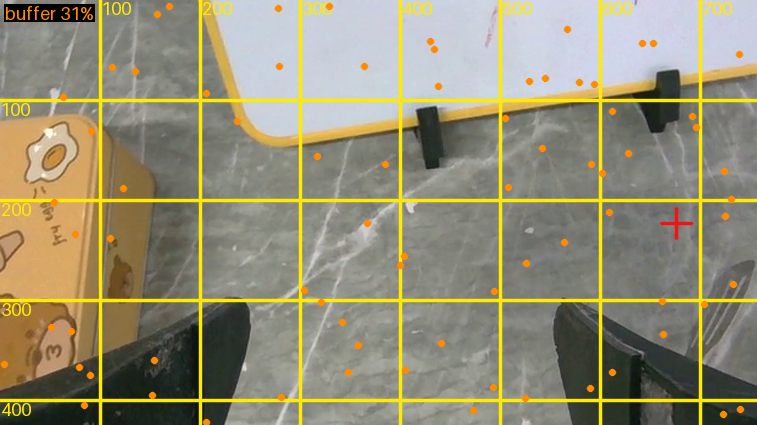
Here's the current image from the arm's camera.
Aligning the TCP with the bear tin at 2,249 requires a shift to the left.
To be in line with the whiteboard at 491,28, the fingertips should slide 1.8 inches to the right.
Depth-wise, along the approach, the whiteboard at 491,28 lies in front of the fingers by 8.4 inches.
